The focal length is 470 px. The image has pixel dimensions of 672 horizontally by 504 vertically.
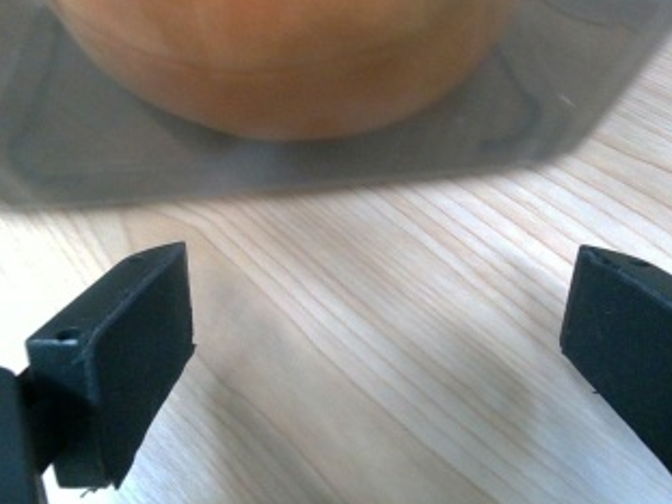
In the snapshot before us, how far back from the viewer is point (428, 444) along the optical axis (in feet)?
0.339

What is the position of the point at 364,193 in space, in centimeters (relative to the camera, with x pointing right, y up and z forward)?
(0.8, 1.7, 14.0)

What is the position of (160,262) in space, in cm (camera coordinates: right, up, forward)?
(-3.0, -0.2, 8.1)

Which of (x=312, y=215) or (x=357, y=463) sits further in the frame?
(x=312, y=215)

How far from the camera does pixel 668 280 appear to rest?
0.252 feet

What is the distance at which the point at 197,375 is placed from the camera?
11.1 centimetres

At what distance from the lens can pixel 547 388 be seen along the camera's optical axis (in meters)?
0.110

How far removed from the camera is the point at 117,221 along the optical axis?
13.4 cm

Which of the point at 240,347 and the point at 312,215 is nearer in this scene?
the point at 240,347

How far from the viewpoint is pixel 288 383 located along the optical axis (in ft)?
0.361

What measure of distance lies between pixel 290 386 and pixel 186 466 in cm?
2.8

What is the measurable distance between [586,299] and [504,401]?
3.4 centimetres

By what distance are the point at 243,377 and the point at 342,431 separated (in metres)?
0.026

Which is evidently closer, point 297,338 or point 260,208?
point 297,338

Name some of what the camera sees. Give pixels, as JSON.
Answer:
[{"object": "container wall", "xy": [305, 152]}]

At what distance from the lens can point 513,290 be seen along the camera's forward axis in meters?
0.123

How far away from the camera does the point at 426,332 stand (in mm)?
117

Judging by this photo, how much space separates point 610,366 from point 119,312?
79 mm
